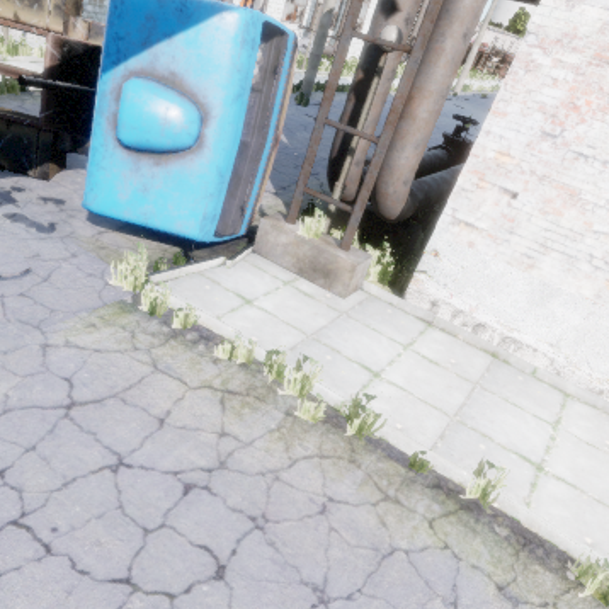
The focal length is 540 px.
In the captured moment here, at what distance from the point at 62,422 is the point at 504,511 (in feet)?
14.0

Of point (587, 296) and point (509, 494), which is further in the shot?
point (587, 296)

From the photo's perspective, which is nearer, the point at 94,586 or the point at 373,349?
the point at 94,586

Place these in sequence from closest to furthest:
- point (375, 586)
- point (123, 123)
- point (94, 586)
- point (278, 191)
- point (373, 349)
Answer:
point (94, 586), point (375, 586), point (123, 123), point (373, 349), point (278, 191)

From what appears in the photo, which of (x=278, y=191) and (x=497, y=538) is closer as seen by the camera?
(x=497, y=538)

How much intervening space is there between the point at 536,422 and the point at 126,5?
6972 mm

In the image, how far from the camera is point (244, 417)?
544cm

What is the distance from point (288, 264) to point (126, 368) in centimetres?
384

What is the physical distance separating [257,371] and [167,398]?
123 cm

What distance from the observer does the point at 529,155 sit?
24.9ft

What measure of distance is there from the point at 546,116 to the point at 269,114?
11.5 ft

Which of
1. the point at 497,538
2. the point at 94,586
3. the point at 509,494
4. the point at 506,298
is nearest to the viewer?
the point at 94,586

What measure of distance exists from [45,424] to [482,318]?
20.5ft

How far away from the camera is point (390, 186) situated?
8.89 meters

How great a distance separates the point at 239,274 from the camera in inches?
323

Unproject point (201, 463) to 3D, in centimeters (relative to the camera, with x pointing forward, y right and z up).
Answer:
(471, -94, -145)

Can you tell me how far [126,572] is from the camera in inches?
141

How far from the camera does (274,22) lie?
7.26m

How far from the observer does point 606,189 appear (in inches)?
288

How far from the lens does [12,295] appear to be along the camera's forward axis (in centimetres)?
603

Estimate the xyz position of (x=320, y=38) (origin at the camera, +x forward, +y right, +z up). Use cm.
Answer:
(2372, 40, 1067)

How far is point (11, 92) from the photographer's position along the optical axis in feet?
43.4

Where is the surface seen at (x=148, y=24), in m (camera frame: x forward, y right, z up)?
(6.53, -1.88, 3.25)
